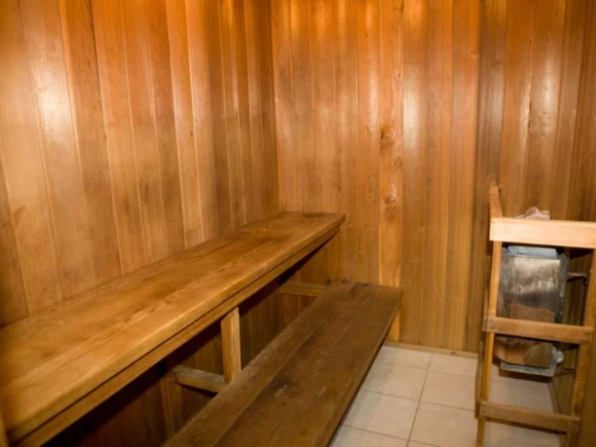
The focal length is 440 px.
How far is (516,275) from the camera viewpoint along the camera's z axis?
1994 millimetres

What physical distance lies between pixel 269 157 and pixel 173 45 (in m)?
1.10

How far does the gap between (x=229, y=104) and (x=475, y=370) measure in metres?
2.22

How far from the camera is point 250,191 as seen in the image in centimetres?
283

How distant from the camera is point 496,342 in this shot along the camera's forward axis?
2172 mm

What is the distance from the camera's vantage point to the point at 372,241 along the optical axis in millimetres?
3057

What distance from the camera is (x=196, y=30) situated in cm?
224

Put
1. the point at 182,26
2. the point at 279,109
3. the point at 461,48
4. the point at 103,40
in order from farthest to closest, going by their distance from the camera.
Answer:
the point at 279,109 > the point at 461,48 > the point at 182,26 > the point at 103,40

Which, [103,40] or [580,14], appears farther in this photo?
[580,14]

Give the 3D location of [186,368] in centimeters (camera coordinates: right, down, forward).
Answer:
(-56, 72, 220)

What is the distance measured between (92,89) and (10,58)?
0.31 m

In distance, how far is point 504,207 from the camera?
8.74 ft

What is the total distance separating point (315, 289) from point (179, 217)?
133 centimetres

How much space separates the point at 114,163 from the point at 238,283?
71 cm

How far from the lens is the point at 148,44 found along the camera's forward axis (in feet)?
6.37

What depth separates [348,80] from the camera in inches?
114

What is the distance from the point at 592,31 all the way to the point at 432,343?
2.04 metres

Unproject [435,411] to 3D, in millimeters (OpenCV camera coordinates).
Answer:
(747, 1021, 2384)

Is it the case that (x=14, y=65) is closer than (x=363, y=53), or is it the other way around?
(x=14, y=65)

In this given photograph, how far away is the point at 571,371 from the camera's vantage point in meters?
2.05

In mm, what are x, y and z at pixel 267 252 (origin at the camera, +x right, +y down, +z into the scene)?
(-148, 140, 2154)

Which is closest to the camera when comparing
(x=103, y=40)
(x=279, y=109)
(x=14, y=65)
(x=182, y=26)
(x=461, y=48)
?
(x=14, y=65)

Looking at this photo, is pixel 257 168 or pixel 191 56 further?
pixel 257 168
